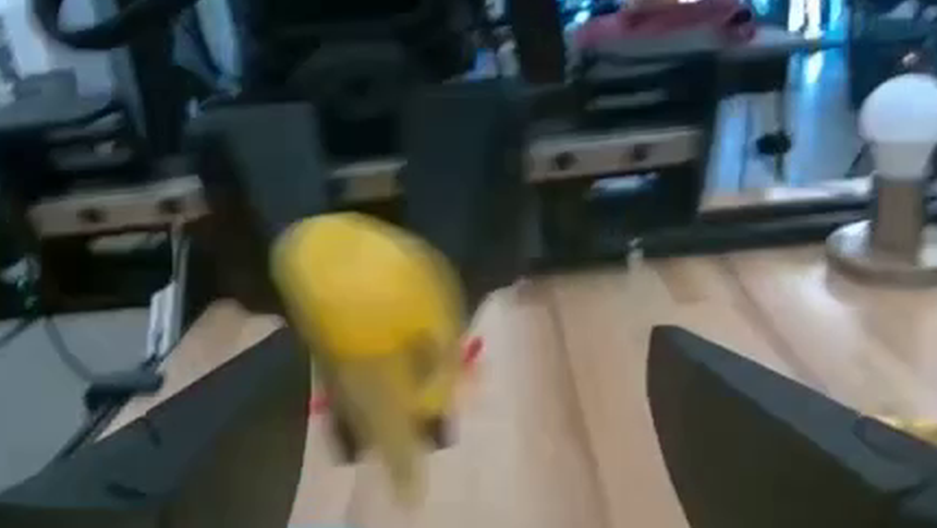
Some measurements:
> I need to point straight at the yellow marker at column 364, row 324. How much left/right, how much up/down? Measure in inches.
0.7 inches left, 0.2 inches up
